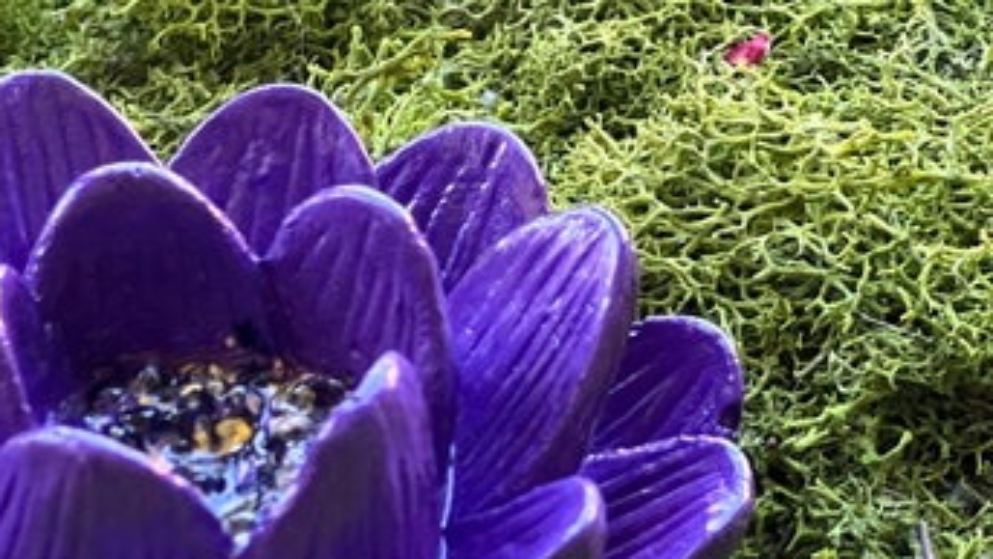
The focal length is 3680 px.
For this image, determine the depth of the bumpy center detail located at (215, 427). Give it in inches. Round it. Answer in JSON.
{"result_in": 16}
